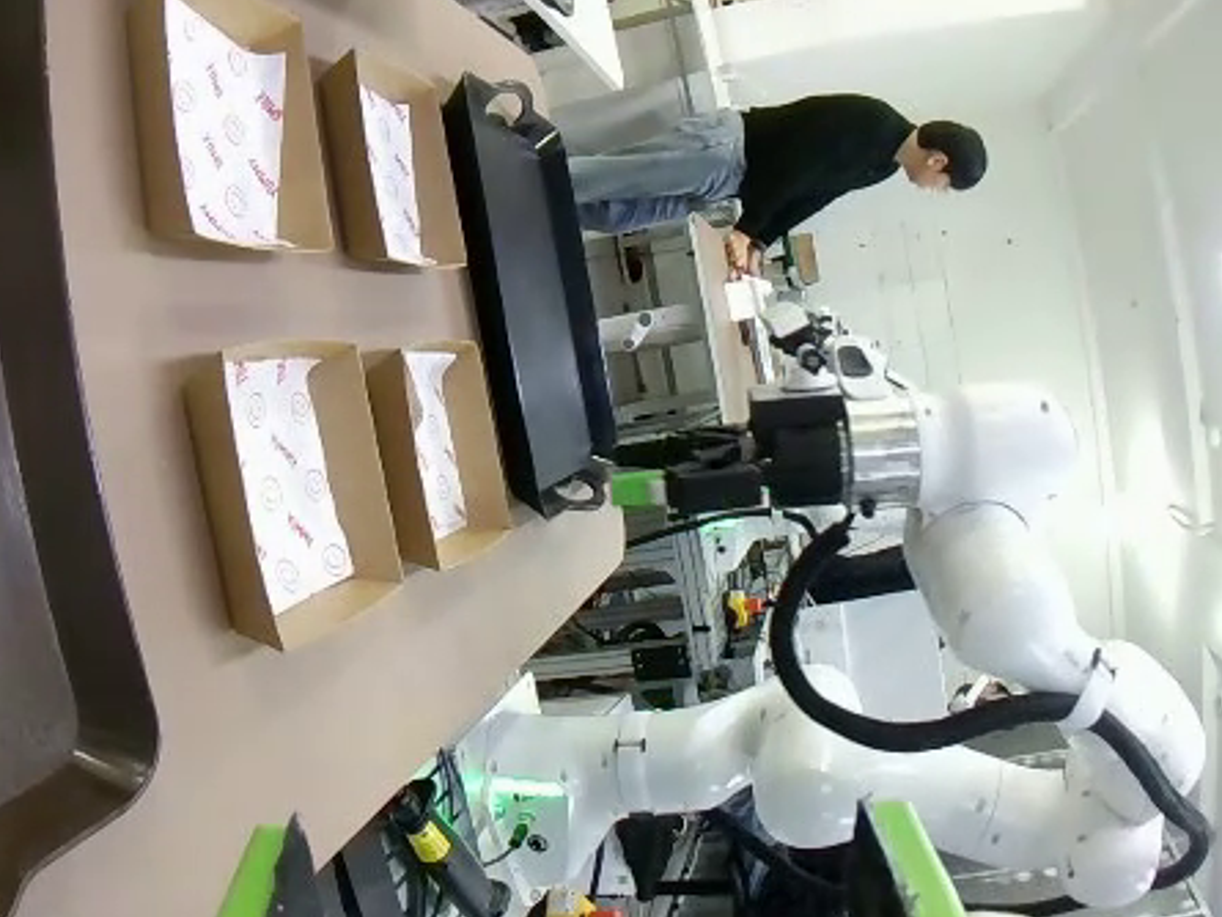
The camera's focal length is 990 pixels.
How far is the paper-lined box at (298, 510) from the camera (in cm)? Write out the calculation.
True size ~ 15.5 cm
Edge pixels: (267, 345), (322, 633)
Apparent size = sqrt((322 - 267)**2 + (633 - 345)**2) = 293 px
Depth = focal length * true size / apparent size = 990 * 15.5 / 293 = 52.4 cm
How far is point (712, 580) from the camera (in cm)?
251.5
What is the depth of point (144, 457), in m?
0.405
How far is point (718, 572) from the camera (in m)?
2.541
